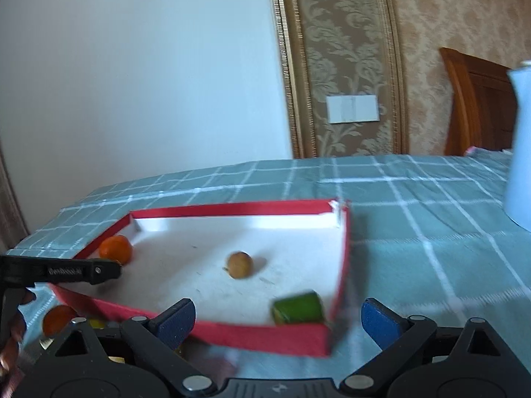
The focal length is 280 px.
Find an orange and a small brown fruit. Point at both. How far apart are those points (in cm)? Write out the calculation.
Orange: pixel (116, 248), depth ≈ 29.5 cm
Small brown fruit: pixel (239, 265), depth ≈ 25.3 cm
Gap across the image ≈ 16.3 cm
Depth gap = 29.5 - 25.3 = 4.2 cm
Distance = sqrt(gap across the image^2 + depth gap^2) = sqrt(16.3^2 + 4.2^2) = 16.8 cm
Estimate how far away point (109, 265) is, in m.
0.221
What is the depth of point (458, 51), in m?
0.752
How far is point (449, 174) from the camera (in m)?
0.455
